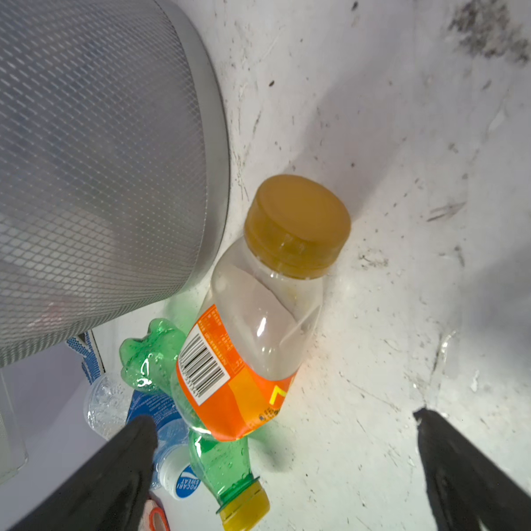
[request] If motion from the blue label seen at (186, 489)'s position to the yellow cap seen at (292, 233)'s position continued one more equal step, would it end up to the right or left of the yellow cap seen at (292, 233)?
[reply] right
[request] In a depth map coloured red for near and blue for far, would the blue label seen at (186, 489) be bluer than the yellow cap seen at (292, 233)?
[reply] yes
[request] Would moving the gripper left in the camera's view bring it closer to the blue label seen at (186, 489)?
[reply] yes
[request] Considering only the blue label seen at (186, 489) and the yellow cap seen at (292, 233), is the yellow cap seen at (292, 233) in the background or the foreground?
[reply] the foreground
